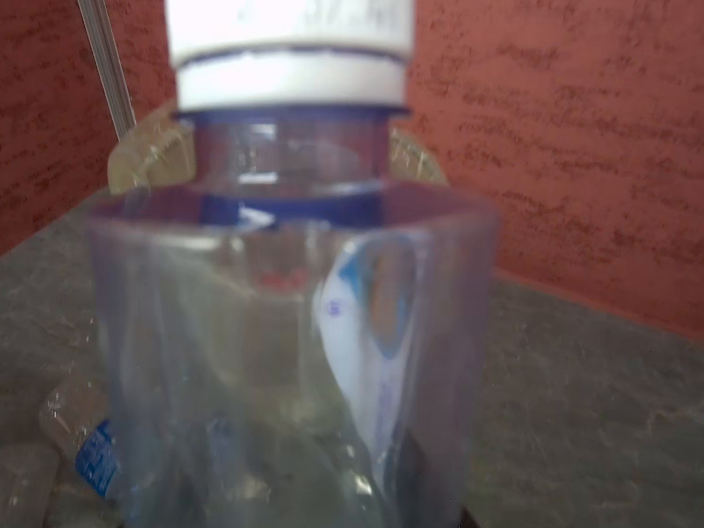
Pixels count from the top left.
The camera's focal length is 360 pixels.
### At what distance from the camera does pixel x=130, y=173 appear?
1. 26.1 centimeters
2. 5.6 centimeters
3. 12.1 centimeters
1

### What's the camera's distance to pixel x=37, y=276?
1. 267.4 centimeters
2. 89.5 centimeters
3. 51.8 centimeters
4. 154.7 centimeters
3

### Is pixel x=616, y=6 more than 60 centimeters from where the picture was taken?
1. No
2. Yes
1

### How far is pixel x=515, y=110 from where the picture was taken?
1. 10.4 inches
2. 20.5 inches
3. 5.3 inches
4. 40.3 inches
2

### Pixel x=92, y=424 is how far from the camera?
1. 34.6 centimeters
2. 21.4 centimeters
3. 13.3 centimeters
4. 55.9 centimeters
1

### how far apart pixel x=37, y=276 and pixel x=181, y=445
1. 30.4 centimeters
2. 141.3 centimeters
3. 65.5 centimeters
3

